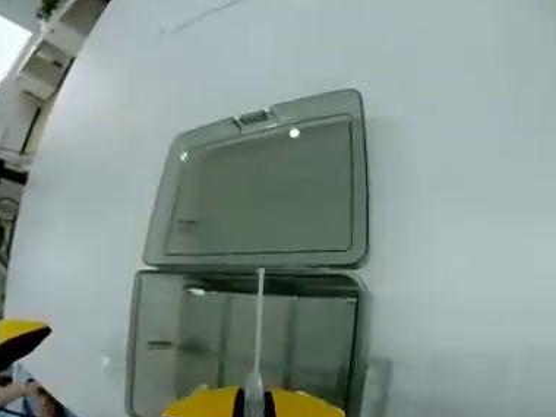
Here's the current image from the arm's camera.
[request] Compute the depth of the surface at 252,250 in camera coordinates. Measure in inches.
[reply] 7.5
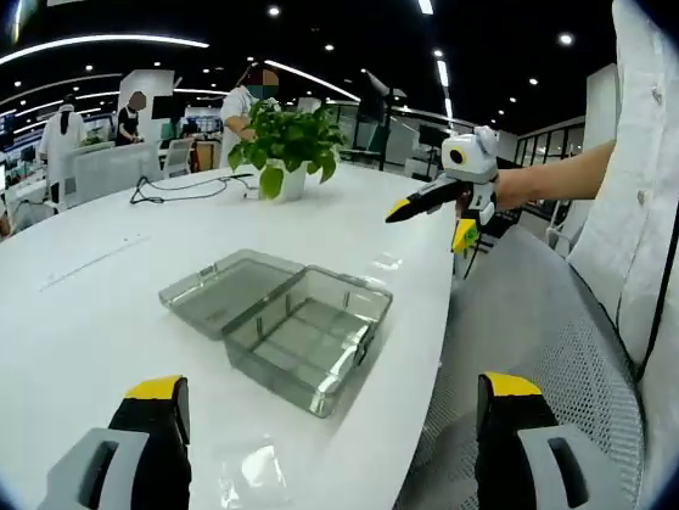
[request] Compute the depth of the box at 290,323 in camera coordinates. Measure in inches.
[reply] 11.5
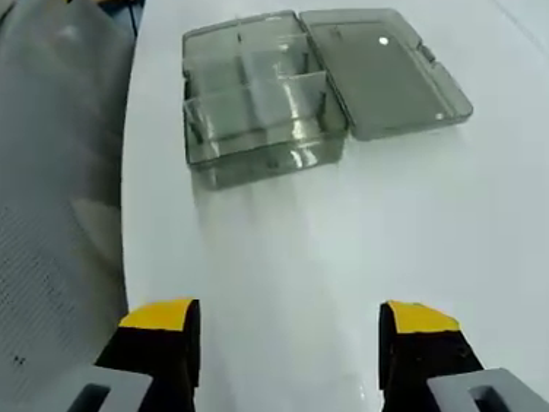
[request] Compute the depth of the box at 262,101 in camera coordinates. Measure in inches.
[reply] 9.3
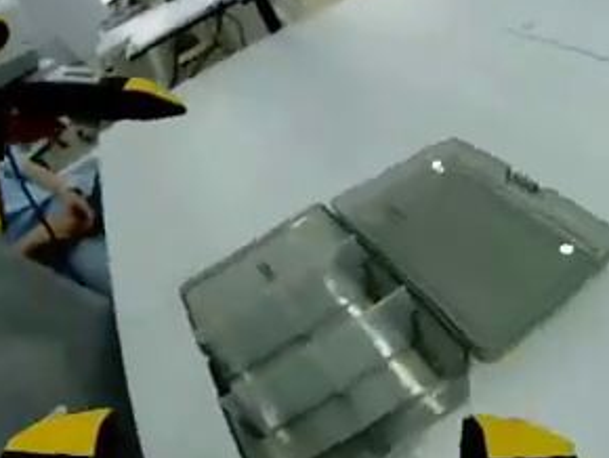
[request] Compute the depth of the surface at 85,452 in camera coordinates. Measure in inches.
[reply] 2.9
